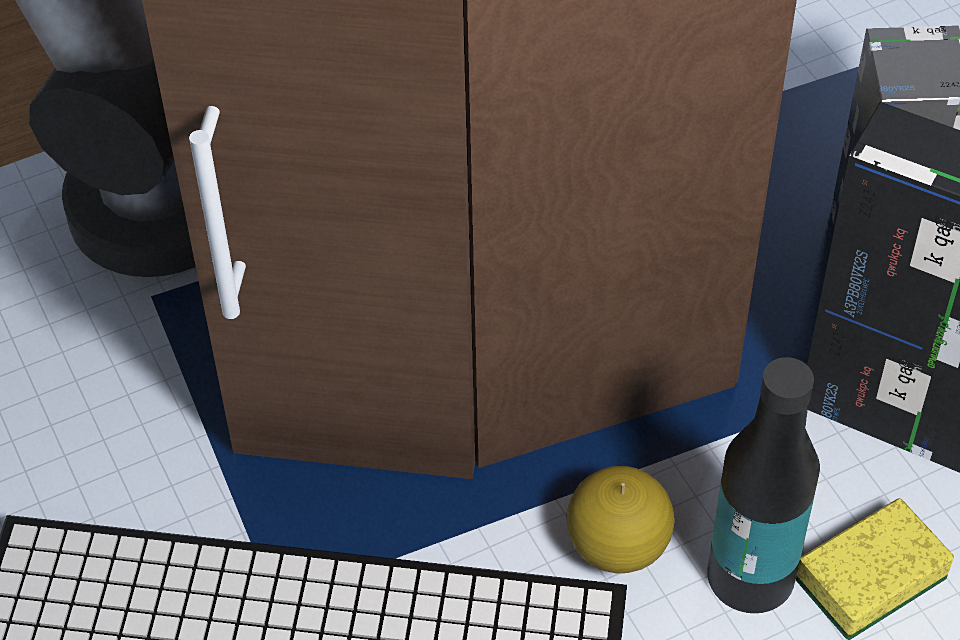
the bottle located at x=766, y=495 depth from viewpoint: 4.0 ft
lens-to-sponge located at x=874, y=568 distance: 4.3 ft
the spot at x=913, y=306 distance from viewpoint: 4.3 ft
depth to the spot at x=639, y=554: 4.3 ft
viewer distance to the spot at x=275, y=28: 3.5 ft
